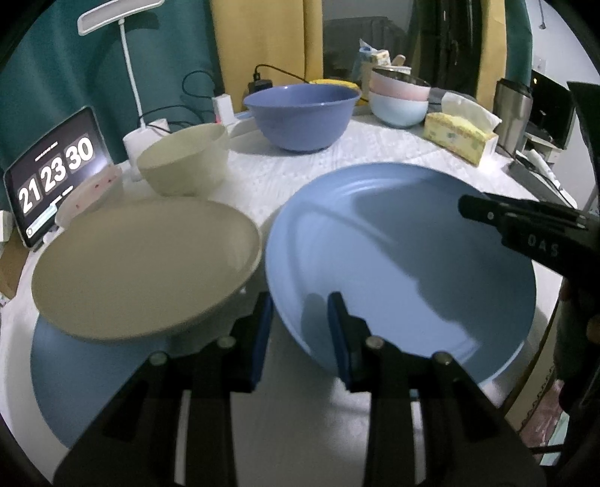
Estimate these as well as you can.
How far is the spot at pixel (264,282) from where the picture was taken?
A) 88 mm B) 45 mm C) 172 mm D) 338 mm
C
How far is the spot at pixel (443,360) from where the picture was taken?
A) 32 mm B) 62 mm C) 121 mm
B
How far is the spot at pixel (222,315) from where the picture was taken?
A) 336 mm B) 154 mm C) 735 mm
B
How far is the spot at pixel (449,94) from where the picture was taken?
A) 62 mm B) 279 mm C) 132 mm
B
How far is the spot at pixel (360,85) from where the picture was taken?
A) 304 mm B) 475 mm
B
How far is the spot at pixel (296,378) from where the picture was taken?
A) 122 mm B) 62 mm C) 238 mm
A
